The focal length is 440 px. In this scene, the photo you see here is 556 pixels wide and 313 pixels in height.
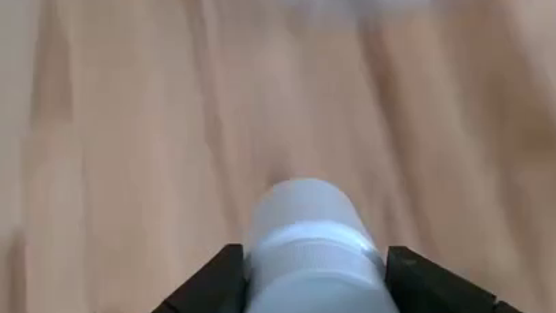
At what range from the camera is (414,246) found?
0.220m

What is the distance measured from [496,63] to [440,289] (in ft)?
0.652

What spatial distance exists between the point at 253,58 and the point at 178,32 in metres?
0.053

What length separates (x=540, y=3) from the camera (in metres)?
0.245

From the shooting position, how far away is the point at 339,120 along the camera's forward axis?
246mm

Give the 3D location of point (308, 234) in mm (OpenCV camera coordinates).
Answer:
(7, 18, 102)

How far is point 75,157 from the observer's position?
26.7 cm

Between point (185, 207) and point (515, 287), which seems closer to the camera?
point (515, 287)

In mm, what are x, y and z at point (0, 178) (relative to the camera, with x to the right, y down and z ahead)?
(-171, 14, 272)

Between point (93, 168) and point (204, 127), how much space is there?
7.1cm

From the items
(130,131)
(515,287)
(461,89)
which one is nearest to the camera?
(515,287)

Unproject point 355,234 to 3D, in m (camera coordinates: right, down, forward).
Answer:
(0.019, 0.019, 0.105)

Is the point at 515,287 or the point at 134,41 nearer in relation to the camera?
the point at 515,287

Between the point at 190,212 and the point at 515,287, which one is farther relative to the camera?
the point at 190,212

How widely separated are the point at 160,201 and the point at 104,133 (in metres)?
0.058

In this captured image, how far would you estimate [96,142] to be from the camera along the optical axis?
26.8 cm

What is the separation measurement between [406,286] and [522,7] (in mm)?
221

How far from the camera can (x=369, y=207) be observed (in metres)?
0.230

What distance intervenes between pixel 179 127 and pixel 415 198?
13.9 centimetres

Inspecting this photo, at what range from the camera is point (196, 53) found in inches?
10.78

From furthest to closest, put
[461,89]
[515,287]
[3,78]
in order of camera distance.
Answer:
1. [3,78]
2. [461,89]
3. [515,287]

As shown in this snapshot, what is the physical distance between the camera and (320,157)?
242mm

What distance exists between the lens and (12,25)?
0.305 meters
